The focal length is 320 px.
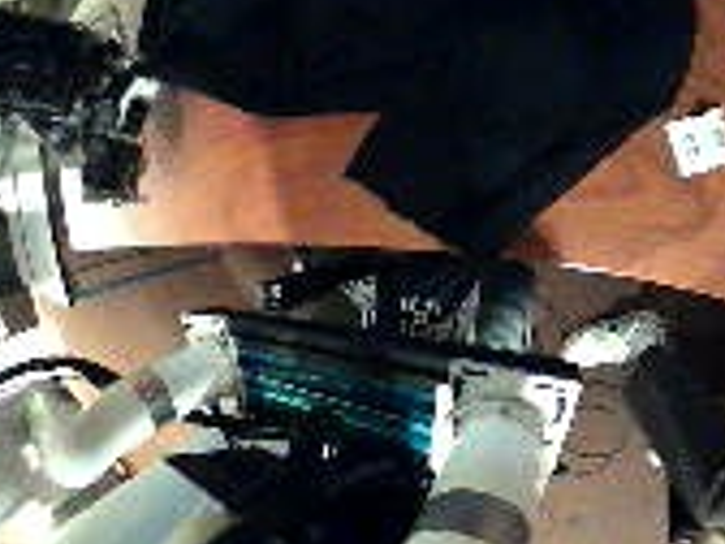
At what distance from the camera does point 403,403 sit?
0.364 meters

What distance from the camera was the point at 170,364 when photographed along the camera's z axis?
0.429 meters

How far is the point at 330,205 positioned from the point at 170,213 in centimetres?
26.8

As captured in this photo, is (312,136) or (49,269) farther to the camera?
(49,269)

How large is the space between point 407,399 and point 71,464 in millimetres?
425

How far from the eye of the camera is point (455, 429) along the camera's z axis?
31.3 cm

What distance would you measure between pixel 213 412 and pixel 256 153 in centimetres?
45.3

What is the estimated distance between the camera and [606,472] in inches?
32.74

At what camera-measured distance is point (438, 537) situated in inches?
6.38

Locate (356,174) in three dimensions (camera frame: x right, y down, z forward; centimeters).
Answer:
(-0.5, -7.9, 26.4)

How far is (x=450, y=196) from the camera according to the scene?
0.238m

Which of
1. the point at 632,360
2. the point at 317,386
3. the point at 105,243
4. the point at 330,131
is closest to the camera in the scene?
the point at 330,131

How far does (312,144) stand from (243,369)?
0.370 m

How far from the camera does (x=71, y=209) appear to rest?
63.3cm

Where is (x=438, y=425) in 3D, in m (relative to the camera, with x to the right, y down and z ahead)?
(0.088, 0.168, 0.334)

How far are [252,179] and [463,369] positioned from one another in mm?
295

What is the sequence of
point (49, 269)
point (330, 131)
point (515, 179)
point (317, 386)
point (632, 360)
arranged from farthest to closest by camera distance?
point (49, 269)
point (632, 360)
point (317, 386)
point (330, 131)
point (515, 179)

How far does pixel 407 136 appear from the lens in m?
0.241

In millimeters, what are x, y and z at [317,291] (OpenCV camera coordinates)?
(-78, 32, 562)

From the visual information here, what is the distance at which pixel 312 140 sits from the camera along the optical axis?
11.41 inches

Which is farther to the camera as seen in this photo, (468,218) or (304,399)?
(304,399)

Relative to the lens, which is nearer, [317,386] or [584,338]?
[317,386]

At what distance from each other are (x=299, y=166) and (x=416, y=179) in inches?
4.56
